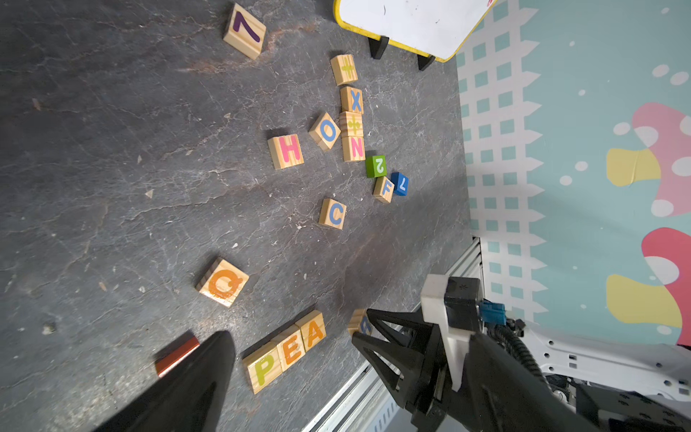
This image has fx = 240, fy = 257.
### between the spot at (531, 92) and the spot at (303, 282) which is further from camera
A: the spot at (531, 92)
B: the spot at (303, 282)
A: the spot at (531, 92)

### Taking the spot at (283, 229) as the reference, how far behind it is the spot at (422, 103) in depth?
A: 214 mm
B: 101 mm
A: 214 mm

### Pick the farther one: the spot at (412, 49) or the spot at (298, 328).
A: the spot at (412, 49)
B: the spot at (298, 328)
A: the spot at (412, 49)

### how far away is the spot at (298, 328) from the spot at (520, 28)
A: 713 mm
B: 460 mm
A: 713 mm

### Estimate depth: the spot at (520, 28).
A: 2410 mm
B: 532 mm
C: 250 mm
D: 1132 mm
B: 532 mm

